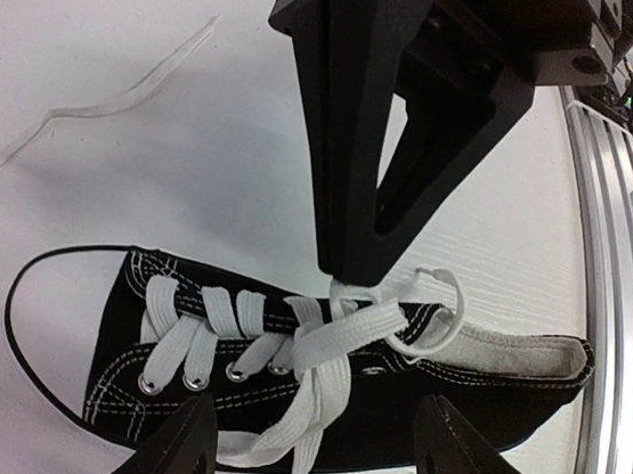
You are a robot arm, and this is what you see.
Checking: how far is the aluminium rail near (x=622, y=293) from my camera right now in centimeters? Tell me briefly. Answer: Relative to the camera, the aluminium rail near (x=622, y=293) sits at a depth of 21.8 cm.
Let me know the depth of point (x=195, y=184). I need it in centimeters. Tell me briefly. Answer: From the viewpoint of this photo, point (x=195, y=184) is 20.8 cm away.
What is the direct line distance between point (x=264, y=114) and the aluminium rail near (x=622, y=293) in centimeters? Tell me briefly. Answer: The distance separating point (x=264, y=114) and the aluminium rail near (x=622, y=293) is roughly 28.2 cm.
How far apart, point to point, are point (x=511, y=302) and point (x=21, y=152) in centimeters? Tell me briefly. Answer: The vector from point (x=511, y=302) to point (x=21, y=152) has a length of 32.0 cm.
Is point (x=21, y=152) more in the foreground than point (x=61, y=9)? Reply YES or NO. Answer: YES
